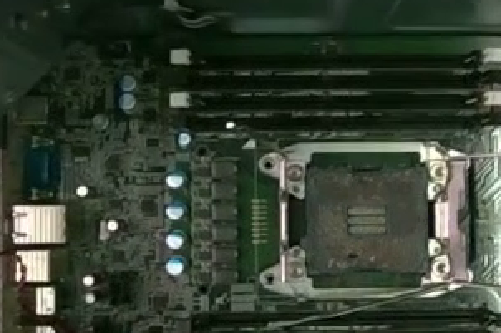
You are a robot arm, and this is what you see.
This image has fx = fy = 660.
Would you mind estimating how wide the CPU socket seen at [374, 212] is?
9.2 cm.

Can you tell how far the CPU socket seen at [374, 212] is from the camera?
32.0 cm.

